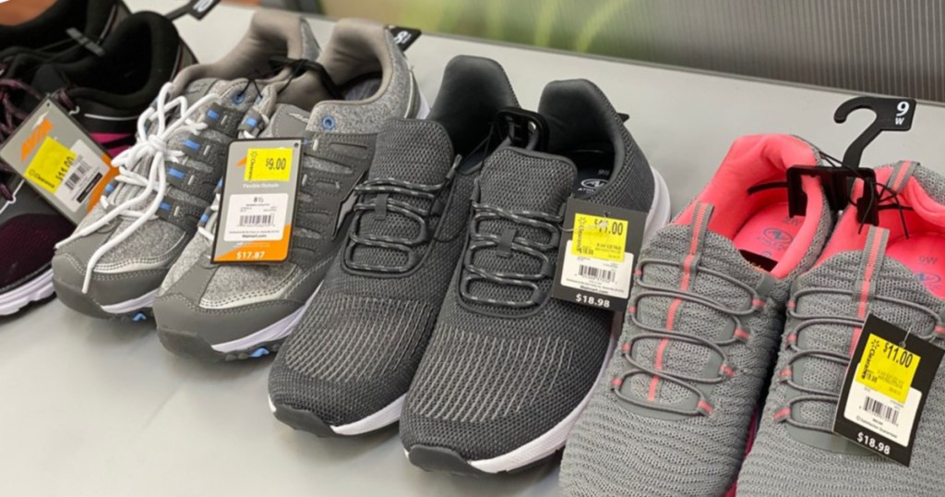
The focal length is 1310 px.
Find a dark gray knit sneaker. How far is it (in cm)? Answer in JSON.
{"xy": [508, 305], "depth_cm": 81.6}
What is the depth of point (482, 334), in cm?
81.3
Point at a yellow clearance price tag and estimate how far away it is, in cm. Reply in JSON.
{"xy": [888, 369], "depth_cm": 70.1}
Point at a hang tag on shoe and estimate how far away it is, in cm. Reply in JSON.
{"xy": [258, 201], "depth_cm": 92.1}
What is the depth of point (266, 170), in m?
0.930
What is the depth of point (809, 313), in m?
0.731
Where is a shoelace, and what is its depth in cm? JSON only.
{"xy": [156, 170], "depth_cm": 97.6}
